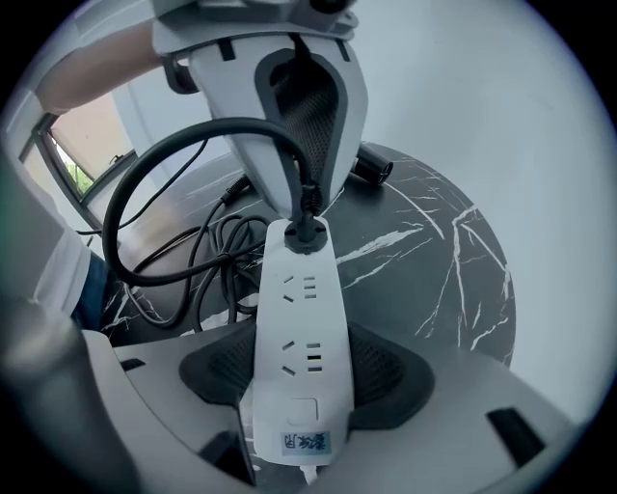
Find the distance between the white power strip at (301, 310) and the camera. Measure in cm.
8.7 centimetres

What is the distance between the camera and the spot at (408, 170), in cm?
26.2 centimetres

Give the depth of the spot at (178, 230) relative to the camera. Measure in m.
0.188 metres

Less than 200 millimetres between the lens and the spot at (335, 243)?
yes

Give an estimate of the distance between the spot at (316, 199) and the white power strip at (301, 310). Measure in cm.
6.9 centimetres

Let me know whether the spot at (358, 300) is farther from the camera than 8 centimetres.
yes

